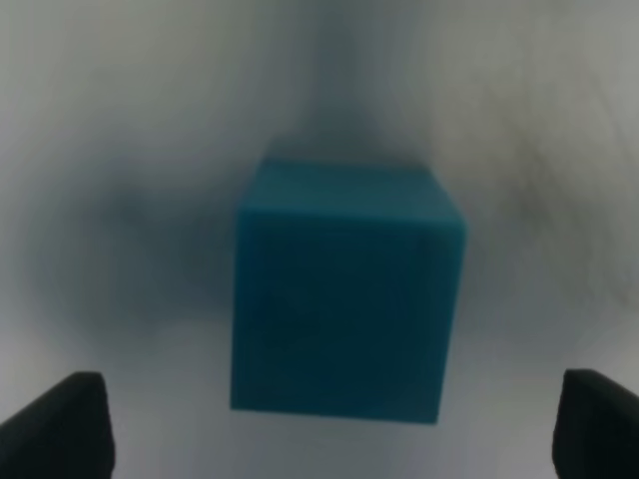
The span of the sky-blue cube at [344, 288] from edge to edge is 41 millimeters.
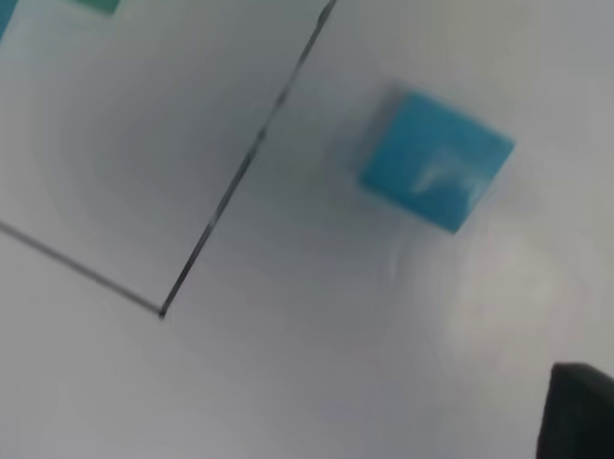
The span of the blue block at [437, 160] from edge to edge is 42 millimeters.
